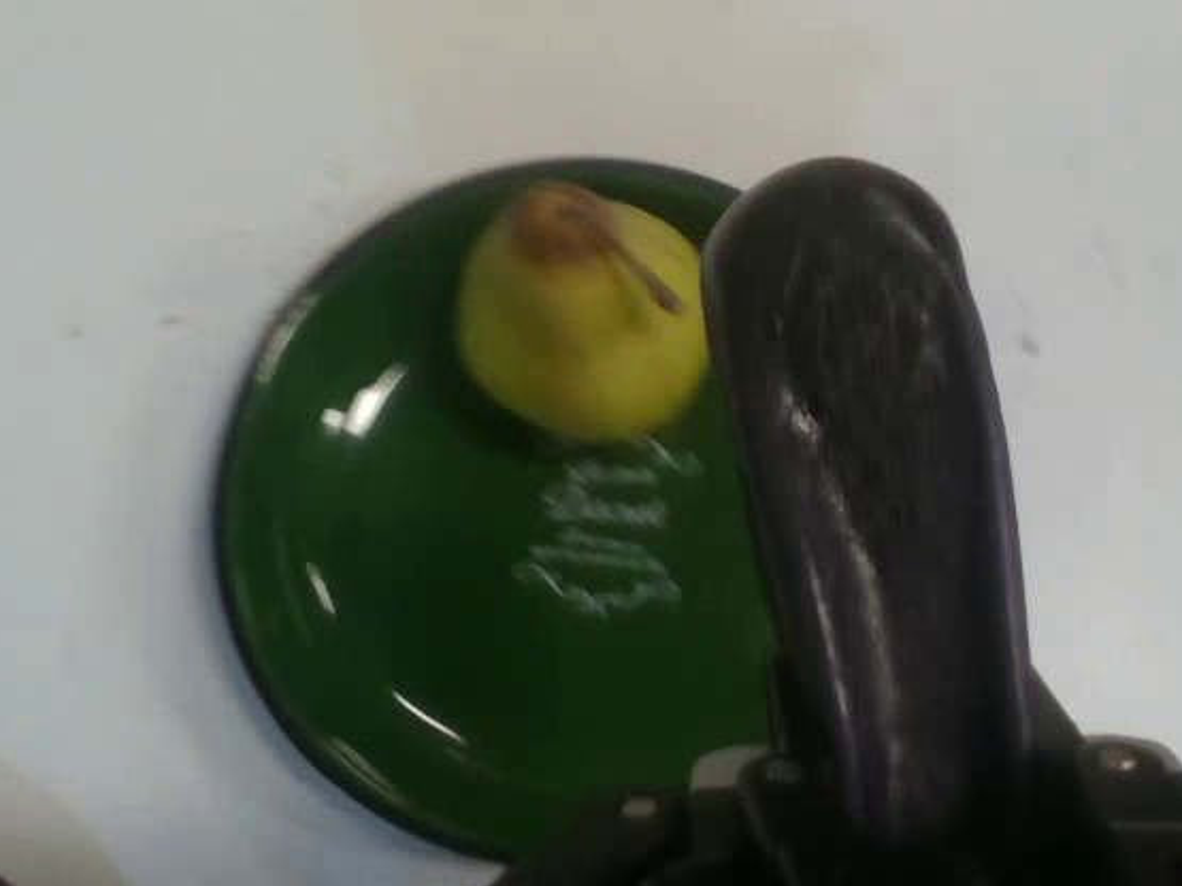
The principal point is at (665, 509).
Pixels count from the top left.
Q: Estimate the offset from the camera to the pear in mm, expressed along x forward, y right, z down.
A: (366, -24, -51)
